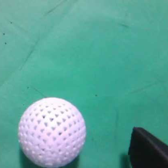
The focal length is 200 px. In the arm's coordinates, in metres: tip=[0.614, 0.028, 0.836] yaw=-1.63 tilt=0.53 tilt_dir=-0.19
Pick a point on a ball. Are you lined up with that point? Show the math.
Ball: pixel (52, 131)
Going straight down, the gripper lands at: (63, 142)
Offset right in the picture ≈ -0.008 m
Offset up in the picture ≈ 0.008 m
Picture right, in the arm's axes = (cos(yaw), sin(yaw)) = (cos(-1.63), sin(-1.63)) = (-0.059, -0.998)
Picture up, in the arm's axes = (-sin(yaw), cos(yaw)) = (0.998, -0.059)
Move = offset right × picture right + offset up × picture up = -0.008 × (-0.059, -0.998) + 0.008 × (0.998, -0.059) = (0.008, 0.008) m
Goal = tip + move = (0.614, 0.028) + (0.008, 0.008) = (0.622, 0.036) m
Distance to move = √(0.008² + 0.008²) = 0.011 m
Lined up (within 0.02 m)? 0.011 < 0.02, so yes
